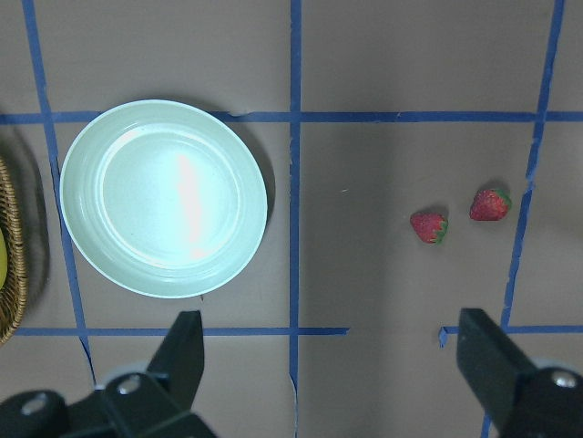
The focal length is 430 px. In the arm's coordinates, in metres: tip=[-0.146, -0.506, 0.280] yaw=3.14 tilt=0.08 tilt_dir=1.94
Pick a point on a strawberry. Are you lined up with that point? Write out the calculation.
Strawberry: pixel (430, 225)
Spot straight below the gripper: (308, 178)
Offset right in the picture ≈ 0.119 m
Offset up in the picture ≈ -0.046 m
Picture right, in the arm's axes = (cos(yaw), sin(yaw)) = (cos(3.14), sin(3.14)) = (-1.000, 0.002)
Picture up, in the arm's axes = (-sin(yaw), cos(yaw)) = (-0.002, -1.000)
Move = offset right × picture right + offset up × picture up = 0.119 × (-1.000, 0.002) + (-0.046) × (-0.002, -1.000) = (-0.119, 0.046) m
New position = tip + move = (-0.146, -0.506) + (-0.119, 0.046) = (-0.265, -0.460) m
Distance to move = √((-0.119)² + 0.046²) = 0.128 m
Lined up (within 0.02 m)? 0.128 ≥ 0.02, so no
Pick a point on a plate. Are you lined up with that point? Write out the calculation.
Plate: pixel (165, 198)
Spot straight below the gripper: (308, 178)
Offset right in the picture ≈ -0.144 m
Offset up in the picture ≈ -0.016 m
Picture right, in the arm's axes = (cos(yaw), sin(yaw)) = (cos(3.14), sin(3.14)) = (-1.000, 0.002)
Picture up, in the arm's axes = (-sin(yaw), cos(yaw)) = (-0.002, -1.000)
Move = offset right × picture right + offset up × picture up = -0.144 × (-1.000, 0.002) + (-0.016) × (-0.002, -1.000) = (0.144, 0.016) m
New position = tip + move = (-0.146, -0.506) + (0.144, 0.016) = (-0.002, -0.490) m
Distance to move = √(0.144² + 0.016²) = 0.145 m
Lined up (within 0.02 m)? 0.145 ≥ 0.02, so no
